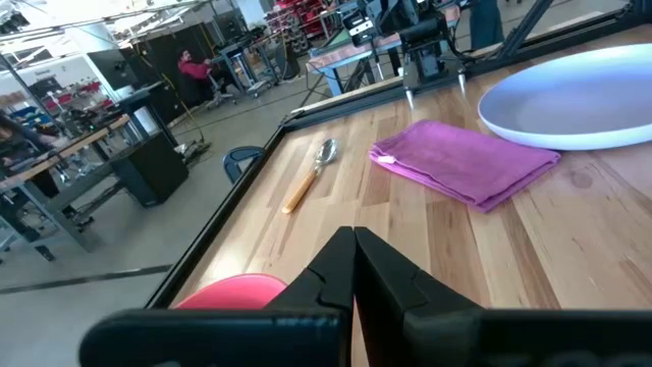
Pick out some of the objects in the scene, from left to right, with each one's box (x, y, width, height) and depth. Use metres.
- wooden workbench: [0, 115, 130, 75]; 2.733 m
- black box: [110, 134, 78, 74]; 3.273 m
- wooden workbench: [175, 25, 477, 284]; 0.277 m
- pink bowl: [175, 273, 111, 37]; 0.285 m
- office chair: [207, 74, 29, 35]; 5.123 m
- spoon with wooden handle: [282, 139, 55, 75]; 0.602 m
- purple cloth napkin: [370, 120, 190, 92]; 0.392 m
- white plate: [478, 44, 174, 106]; 0.425 m

